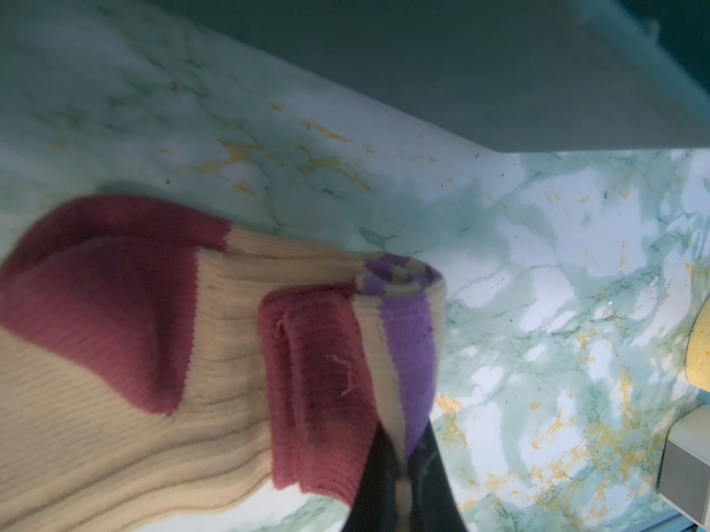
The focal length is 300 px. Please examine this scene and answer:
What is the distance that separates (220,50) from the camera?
0.094 meters

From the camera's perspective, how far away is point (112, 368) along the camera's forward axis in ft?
0.291

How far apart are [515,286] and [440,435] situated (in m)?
0.085

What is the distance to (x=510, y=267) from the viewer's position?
5.78 inches

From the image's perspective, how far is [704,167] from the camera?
0.614ft

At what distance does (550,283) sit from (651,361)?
15.7 cm

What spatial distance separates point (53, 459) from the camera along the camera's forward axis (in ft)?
0.312

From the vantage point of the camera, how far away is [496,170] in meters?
0.132

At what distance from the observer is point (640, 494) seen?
0.257 meters

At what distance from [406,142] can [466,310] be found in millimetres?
81

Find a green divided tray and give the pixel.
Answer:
(499,69)

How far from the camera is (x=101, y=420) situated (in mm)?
97

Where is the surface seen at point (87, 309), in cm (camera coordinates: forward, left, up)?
(8.3, 6.4, -1.0)

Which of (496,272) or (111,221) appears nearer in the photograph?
(111,221)

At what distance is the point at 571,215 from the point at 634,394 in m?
0.176

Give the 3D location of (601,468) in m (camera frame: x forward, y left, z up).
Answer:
(0.221, -0.203, -0.157)

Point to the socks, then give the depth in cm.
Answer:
(84, 391), 9.5 cm

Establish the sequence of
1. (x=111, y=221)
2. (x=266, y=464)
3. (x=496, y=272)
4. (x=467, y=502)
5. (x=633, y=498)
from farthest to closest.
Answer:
(x=633, y=498) → (x=467, y=502) → (x=496, y=272) → (x=266, y=464) → (x=111, y=221)

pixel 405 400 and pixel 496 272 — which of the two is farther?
pixel 496 272
